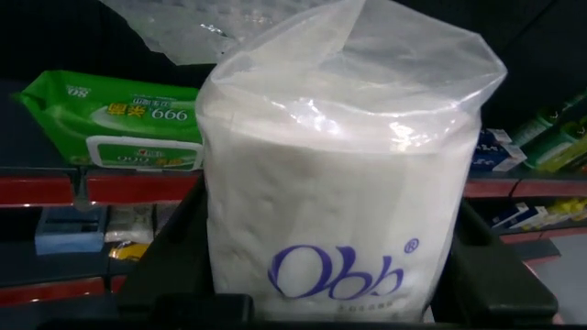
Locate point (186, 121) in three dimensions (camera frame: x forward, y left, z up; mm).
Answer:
(323, 110, 49)

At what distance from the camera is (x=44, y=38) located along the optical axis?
46.9cm

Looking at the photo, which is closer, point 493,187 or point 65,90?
point 65,90

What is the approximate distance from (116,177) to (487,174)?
0.71m

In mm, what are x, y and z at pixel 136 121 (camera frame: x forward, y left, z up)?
(301, 152, 46)

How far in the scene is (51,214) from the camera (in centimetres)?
65.0

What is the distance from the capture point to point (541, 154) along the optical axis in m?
0.74

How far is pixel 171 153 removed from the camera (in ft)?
1.11

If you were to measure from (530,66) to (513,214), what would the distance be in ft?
1.82

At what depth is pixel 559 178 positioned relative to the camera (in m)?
0.79

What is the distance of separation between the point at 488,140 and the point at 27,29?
86.7cm

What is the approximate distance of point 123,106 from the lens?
30.6cm

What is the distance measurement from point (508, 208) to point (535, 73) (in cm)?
51.4

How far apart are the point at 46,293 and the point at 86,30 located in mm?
531

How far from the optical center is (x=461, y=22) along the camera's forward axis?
2.189ft

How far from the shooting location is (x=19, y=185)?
13.40 inches

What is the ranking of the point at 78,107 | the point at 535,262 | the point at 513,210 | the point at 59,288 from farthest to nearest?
the point at 535,262 → the point at 513,210 → the point at 59,288 → the point at 78,107

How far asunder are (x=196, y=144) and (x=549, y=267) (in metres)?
2.21

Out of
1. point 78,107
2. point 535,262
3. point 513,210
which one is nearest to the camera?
point 78,107

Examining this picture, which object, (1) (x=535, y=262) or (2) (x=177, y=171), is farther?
(1) (x=535, y=262)

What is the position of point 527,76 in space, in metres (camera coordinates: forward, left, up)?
(0.843, -0.663, 0.255)

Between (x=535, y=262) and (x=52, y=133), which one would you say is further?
(x=535, y=262)

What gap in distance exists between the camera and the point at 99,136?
29.8cm
